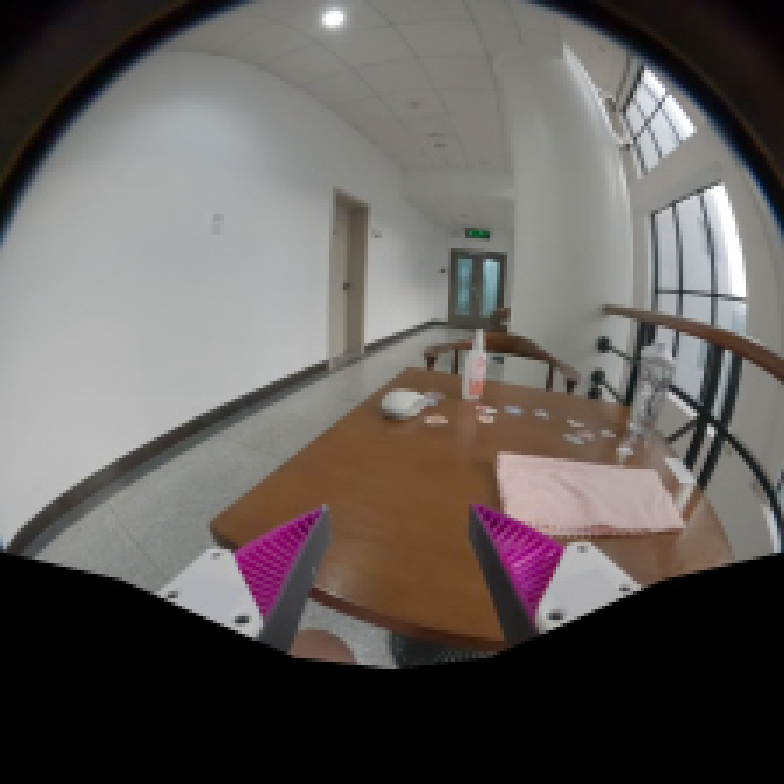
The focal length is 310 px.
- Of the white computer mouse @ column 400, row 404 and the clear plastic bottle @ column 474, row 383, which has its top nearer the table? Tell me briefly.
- It's the white computer mouse.
